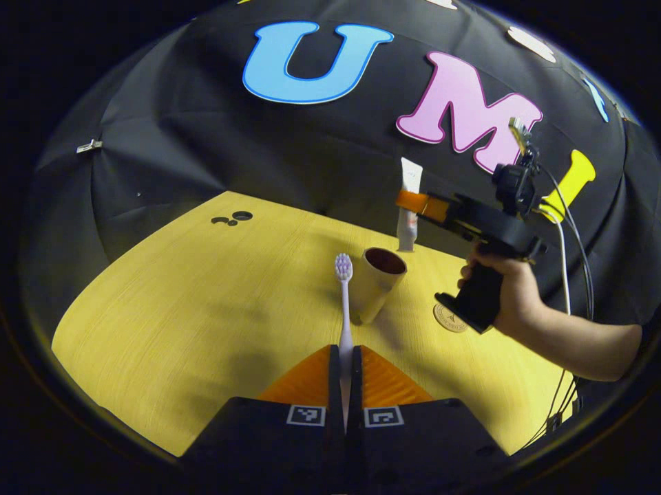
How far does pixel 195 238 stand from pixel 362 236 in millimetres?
414

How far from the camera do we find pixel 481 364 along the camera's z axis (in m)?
0.275

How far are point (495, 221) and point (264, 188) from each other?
57.1cm

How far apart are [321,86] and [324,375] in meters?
0.541

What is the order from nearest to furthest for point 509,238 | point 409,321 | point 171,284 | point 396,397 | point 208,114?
point 396,397 < point 509,238 < point 171,284 < point 409,321 < point 208,114

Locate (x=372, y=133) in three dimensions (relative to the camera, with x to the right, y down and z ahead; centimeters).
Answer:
(9.1, -29.7, 43.3)

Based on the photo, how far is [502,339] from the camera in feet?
1.111

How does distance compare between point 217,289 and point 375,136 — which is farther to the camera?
point 375,136

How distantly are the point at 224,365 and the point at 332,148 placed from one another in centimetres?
52.0

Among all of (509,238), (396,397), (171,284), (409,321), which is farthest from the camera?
(409,321)

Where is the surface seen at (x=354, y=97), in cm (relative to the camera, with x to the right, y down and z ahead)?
(4.5, -37.3, 37.7)

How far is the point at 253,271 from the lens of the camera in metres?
0.367

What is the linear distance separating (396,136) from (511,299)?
0.440 m

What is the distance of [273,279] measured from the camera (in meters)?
0.365

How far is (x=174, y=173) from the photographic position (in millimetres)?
486

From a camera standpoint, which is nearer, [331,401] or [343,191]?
[331,401]

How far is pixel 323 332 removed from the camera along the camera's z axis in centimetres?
29.4

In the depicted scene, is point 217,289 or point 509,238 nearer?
point 509,238

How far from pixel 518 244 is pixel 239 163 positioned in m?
0.627

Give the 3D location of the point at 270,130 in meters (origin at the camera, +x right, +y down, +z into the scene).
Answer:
(-0.150, -0.322, 0.455)

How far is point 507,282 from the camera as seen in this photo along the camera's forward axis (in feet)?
0.565

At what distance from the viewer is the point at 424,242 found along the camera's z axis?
61.5 cm

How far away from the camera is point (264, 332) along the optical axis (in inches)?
10.57
